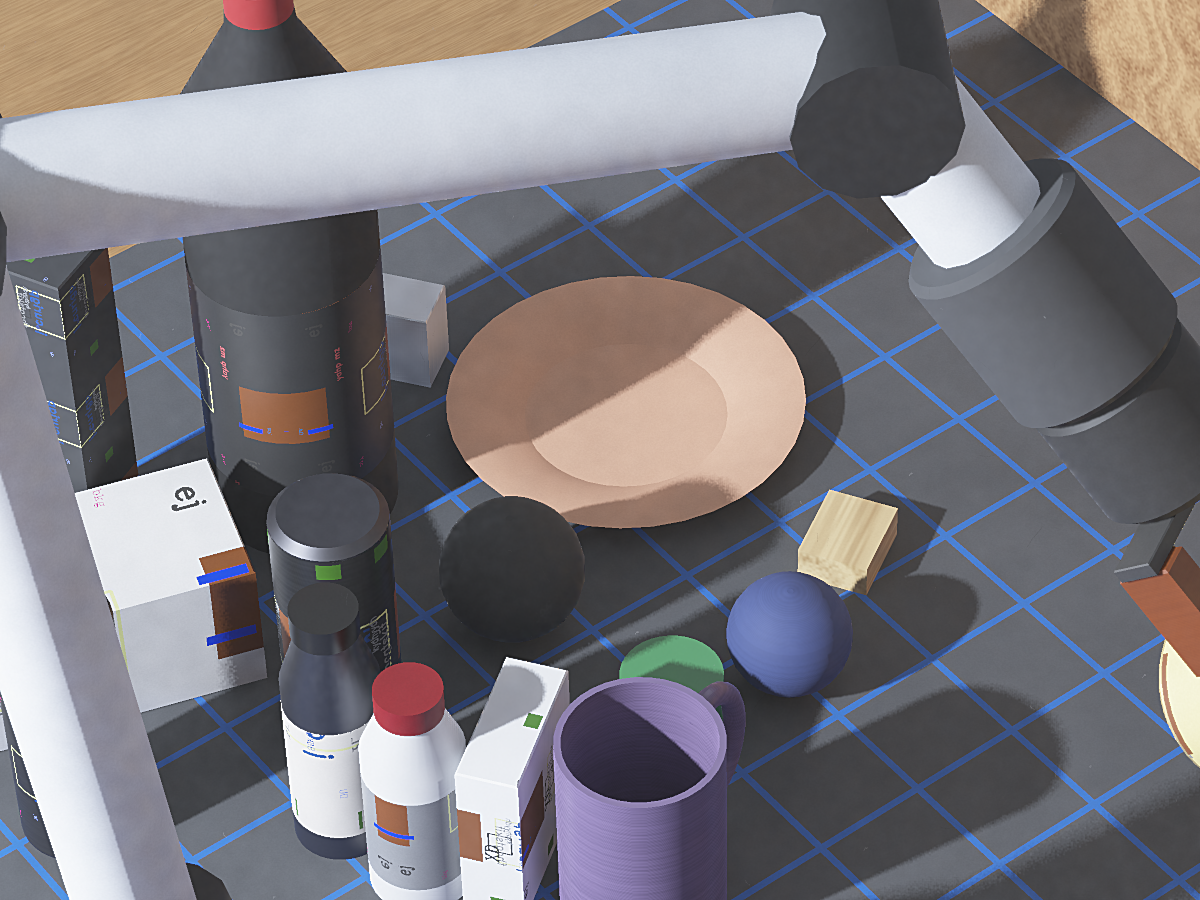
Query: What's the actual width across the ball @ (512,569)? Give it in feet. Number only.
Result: 0.2
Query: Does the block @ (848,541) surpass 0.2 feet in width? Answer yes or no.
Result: no
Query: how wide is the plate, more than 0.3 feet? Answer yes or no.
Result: yes
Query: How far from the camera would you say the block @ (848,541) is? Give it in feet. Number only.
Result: 6.8
